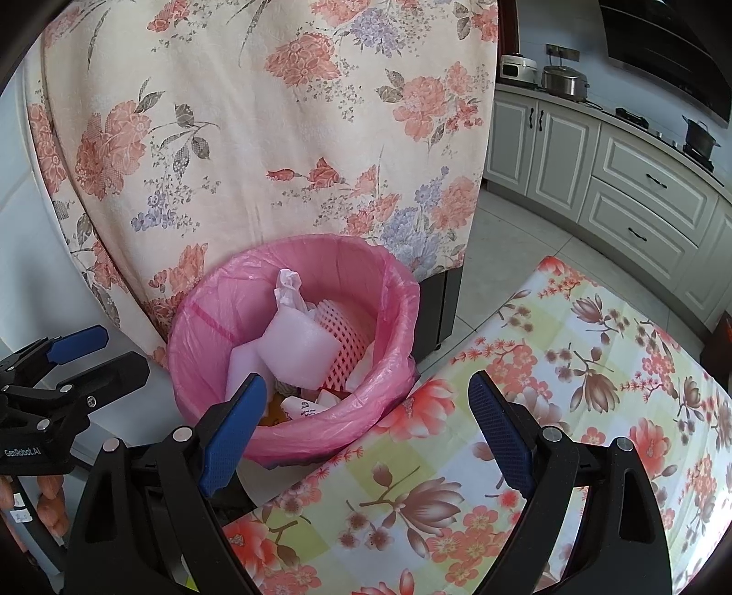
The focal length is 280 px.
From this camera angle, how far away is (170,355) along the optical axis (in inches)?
8.56

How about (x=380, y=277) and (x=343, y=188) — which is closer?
(x=380, y=277)

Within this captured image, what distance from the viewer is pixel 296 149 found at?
29.9 centimetres

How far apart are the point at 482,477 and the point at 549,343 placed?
0.167 metres

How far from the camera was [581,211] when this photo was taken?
3.940 ft

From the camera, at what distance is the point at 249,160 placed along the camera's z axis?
0.282 meters

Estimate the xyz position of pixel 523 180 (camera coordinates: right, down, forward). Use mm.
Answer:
(971, -764, 1447)

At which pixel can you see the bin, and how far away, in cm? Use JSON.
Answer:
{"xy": [394, 293], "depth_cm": 24.4}

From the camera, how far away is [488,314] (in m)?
1.069

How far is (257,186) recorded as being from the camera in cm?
30.9

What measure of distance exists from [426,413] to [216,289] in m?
0.265

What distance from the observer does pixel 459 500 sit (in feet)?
0.595

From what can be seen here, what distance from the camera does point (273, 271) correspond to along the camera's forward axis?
343mm

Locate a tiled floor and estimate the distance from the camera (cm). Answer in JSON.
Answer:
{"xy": [513, 238], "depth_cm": 138.3}

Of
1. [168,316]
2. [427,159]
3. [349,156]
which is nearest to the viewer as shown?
[168,316]

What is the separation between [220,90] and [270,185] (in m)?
0.141

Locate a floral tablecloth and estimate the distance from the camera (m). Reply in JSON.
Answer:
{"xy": [549, 412], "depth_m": 0.216}

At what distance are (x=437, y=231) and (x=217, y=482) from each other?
1.819ft

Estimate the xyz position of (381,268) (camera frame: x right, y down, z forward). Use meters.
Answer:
(0.013, -0.032, 0.269)

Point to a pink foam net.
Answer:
[343,339]

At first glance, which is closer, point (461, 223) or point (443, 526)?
point (443, 526)
